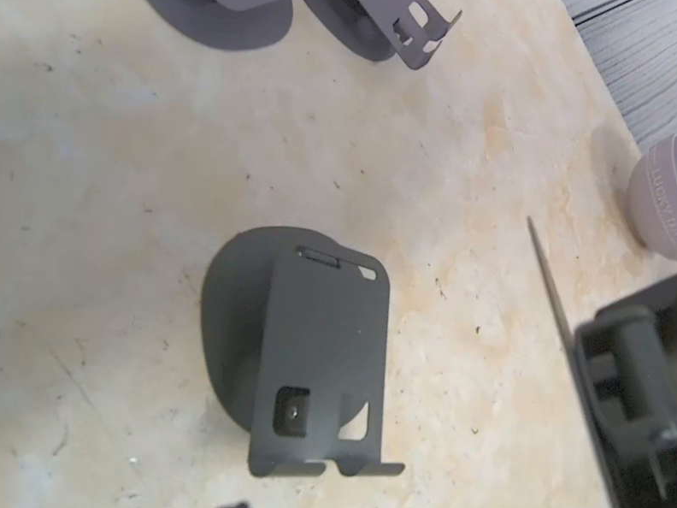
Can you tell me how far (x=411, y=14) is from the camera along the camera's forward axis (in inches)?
12.87

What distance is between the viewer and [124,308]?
209mm

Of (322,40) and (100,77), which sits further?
(322,40)

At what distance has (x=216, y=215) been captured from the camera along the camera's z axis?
0.239 metres

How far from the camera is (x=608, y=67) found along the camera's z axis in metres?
0.577

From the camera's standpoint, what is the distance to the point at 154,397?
20.7 centimetres

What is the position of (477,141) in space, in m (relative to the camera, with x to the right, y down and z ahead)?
(0.097, -0.071, 0.374)

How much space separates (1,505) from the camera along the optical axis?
0.583ft

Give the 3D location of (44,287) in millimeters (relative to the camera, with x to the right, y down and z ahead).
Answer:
(-86, 8, 197)

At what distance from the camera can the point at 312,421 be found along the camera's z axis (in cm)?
21.8

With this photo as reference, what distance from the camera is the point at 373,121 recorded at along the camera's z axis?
31.3 centimetres

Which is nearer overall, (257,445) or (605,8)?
(257,445)

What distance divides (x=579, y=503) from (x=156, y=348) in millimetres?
263

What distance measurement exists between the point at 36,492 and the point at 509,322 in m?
0.243

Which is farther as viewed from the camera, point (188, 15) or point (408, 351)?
point (408, 351)

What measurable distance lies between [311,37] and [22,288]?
0.577ft

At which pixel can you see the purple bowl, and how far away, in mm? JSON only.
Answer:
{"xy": [674, 209], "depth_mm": 435}

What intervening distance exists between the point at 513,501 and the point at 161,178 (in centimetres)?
22.7
